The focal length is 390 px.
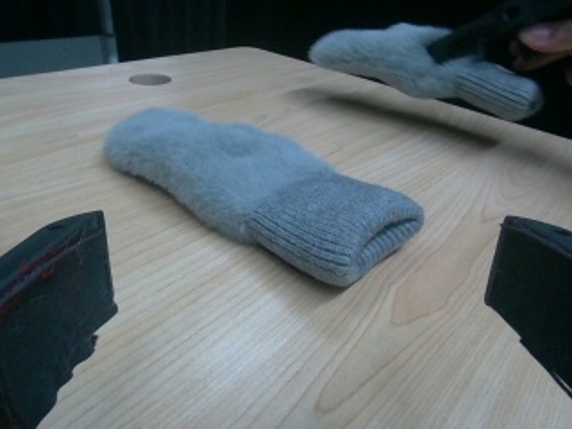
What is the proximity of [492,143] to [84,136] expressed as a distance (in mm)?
378

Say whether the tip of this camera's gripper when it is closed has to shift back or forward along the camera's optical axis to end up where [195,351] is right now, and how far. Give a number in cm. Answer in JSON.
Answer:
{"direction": "forward", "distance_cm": 4.3}

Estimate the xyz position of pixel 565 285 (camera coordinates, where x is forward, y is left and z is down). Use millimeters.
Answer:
(73, -50, 13)

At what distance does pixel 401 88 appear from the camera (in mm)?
388

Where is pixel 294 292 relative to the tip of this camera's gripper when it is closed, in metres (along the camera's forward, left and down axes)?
(0.079, -0.001, 0.031)

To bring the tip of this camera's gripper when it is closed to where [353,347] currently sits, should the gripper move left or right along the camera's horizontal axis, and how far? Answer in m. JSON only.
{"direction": "right", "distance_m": 0.026}

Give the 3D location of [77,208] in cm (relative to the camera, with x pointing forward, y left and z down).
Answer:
(22.9, 12.7, -0.4)

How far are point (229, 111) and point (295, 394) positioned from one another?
1.005 ft

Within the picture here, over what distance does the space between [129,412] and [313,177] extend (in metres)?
0.154

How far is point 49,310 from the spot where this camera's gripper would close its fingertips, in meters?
0.066

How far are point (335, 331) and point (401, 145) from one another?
23.9 centimetres

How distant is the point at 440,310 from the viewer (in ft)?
0.633

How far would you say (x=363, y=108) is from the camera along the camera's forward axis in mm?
446

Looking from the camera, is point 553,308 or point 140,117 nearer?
point 553,308

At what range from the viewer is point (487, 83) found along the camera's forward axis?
0.335m

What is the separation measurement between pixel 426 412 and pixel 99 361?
0.126 meters

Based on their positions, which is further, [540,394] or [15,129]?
[15,129]

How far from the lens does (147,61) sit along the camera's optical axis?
1.736 feet

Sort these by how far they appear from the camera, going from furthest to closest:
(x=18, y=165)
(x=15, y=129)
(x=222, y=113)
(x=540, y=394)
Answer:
(x=222, y=113)
(x=15, y=129)
(x=18, y=165)
(x=540, y=394)

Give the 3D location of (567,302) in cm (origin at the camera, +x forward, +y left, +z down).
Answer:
(7.3, -5.1, 1.6)

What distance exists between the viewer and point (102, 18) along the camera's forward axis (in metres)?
1.343

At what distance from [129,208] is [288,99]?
268mm

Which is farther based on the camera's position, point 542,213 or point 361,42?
point 361,42

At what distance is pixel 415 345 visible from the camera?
0.173 m

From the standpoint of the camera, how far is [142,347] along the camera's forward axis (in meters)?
0.155

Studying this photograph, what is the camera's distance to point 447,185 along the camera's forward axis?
0.309 m

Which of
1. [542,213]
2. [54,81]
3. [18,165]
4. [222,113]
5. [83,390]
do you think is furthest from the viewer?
[54,81]
